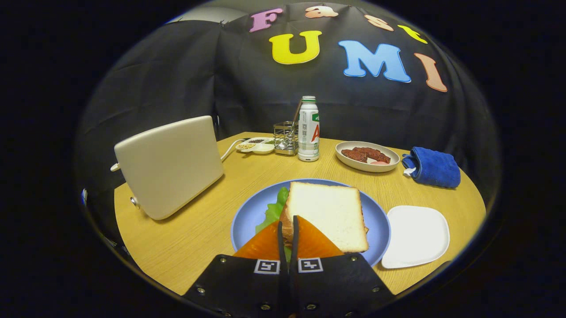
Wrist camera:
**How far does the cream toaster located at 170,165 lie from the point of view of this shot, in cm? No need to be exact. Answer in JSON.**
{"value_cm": 18}

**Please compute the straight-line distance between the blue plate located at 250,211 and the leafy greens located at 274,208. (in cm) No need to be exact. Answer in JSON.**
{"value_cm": 4}

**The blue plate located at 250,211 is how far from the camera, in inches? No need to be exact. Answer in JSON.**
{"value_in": 7}

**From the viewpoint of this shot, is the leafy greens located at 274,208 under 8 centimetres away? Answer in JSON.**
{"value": false}

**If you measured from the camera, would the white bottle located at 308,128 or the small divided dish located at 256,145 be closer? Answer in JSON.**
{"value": "white bottle"}

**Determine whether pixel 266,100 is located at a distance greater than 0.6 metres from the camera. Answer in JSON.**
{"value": true}

